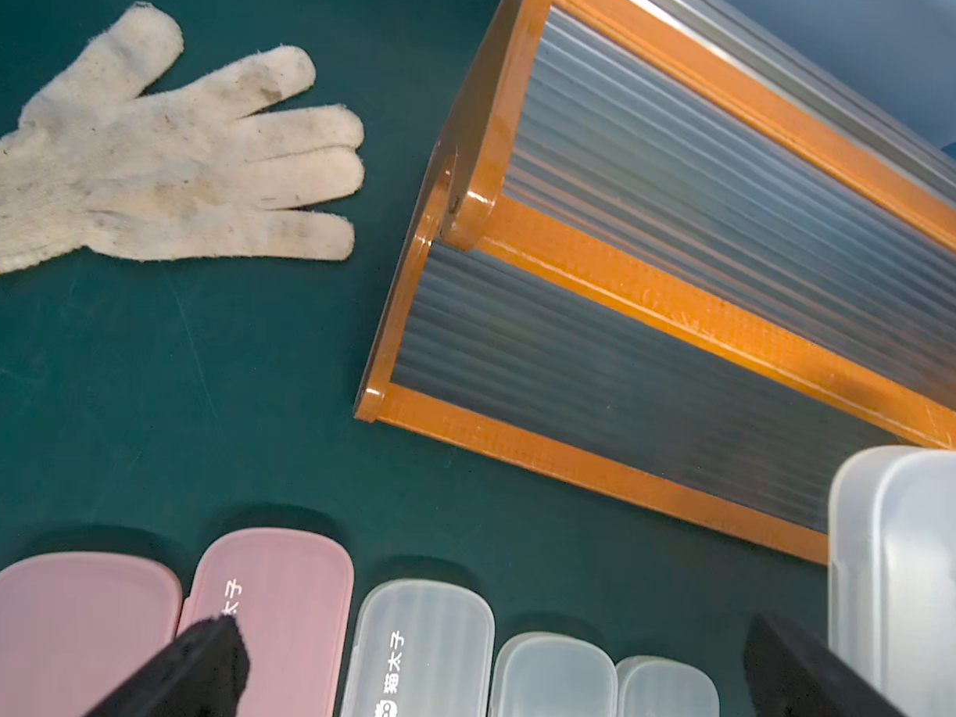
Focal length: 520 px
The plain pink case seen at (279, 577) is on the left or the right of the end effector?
left

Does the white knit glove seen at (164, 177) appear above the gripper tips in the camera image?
yes

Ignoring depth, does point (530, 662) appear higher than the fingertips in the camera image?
no

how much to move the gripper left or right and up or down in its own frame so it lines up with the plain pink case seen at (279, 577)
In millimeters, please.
left by 105 millimeters, down by 129 millimeters

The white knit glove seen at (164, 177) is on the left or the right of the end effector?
left

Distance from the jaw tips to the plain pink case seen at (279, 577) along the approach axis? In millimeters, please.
115 millimeters

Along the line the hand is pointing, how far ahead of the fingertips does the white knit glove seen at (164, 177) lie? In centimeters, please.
22.5 centimeters

